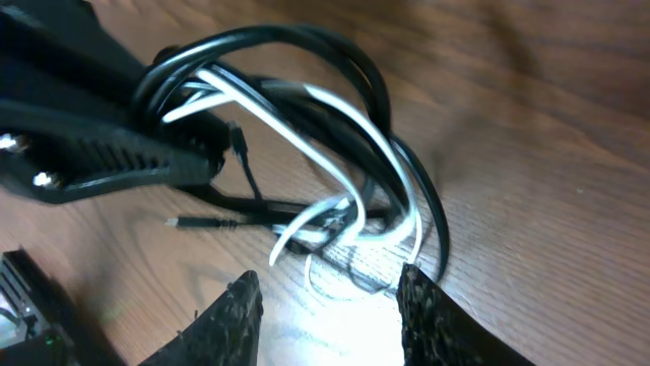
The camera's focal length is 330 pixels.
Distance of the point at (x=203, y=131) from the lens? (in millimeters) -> 117
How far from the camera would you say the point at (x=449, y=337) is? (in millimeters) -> 66
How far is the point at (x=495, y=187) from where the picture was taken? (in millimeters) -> 193
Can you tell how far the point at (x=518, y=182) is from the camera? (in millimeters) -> 188
